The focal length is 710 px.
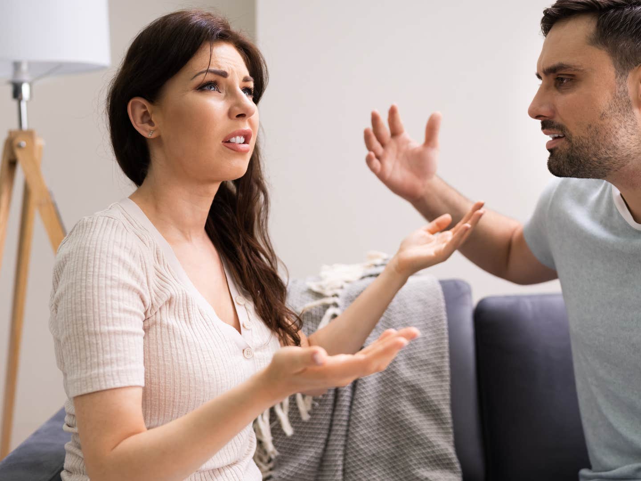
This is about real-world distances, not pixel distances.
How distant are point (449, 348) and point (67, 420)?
3.10 feet

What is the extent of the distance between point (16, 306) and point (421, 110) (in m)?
1.53

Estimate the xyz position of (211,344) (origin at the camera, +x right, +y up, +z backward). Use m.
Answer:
(-0.18, -0.17, -1.15)

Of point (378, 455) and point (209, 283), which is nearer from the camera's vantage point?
point (209, 283)

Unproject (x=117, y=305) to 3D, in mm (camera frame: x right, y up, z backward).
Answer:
(-291, -93, -1025)

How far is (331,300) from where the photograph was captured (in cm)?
178

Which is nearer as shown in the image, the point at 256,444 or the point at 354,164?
the point at 256,444

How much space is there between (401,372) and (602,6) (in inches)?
36.8

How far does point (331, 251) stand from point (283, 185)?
0.99ft

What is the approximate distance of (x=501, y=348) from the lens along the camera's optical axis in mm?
1811

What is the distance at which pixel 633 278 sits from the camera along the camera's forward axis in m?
1.41

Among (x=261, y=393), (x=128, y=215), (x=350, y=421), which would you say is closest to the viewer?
(x=261, y=393)

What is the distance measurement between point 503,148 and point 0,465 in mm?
1939

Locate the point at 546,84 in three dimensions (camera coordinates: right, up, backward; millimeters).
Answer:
(468, 321, -1440)

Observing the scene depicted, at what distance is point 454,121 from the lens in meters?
2.59

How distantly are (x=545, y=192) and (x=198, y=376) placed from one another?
99 centimetres

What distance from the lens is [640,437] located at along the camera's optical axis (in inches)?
55.5

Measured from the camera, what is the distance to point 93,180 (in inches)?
111

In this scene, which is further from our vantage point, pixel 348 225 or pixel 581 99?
pixel 348 225

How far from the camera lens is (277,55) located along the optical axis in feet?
8.15

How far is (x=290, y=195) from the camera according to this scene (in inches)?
101

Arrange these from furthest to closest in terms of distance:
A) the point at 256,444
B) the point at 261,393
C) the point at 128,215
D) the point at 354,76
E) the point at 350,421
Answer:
1. the point at 354,76
2. the point at 350,421
3. the point at 256,444
4. the point at 128,215
5. the point at 261,393

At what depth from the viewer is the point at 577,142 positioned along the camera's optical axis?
4.58 ft
